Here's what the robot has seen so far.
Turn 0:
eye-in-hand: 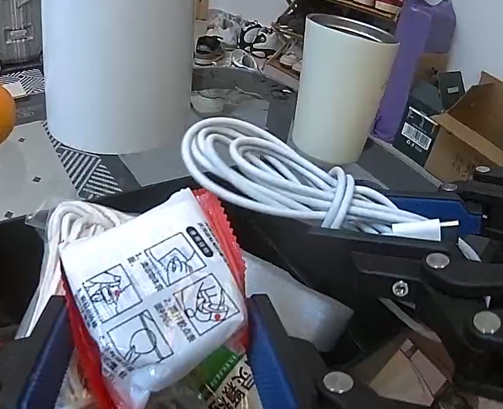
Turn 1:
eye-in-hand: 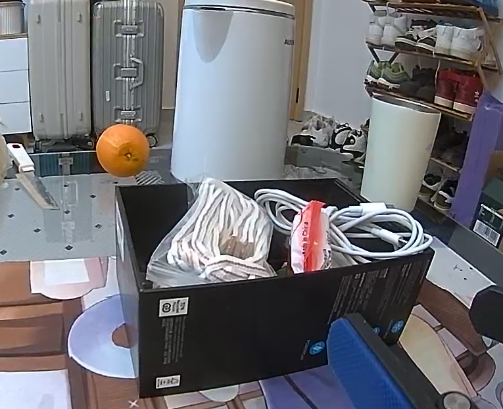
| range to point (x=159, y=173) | 19.7 inches |
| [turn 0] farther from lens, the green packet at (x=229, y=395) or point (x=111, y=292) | the green packet at (x=229, y=395) |
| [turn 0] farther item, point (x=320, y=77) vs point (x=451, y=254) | point (x=320, y=77) |
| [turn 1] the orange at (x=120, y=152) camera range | 17.2 inches |
